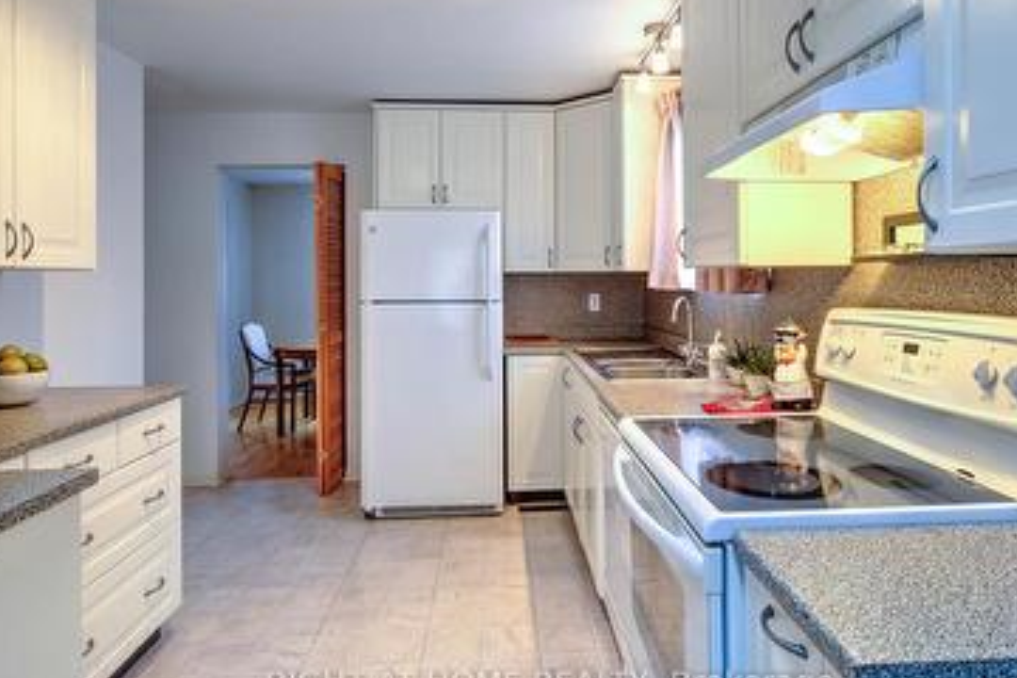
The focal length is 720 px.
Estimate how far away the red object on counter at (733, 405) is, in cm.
210.2
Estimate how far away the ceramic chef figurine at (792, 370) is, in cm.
204.9
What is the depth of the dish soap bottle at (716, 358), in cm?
272.7
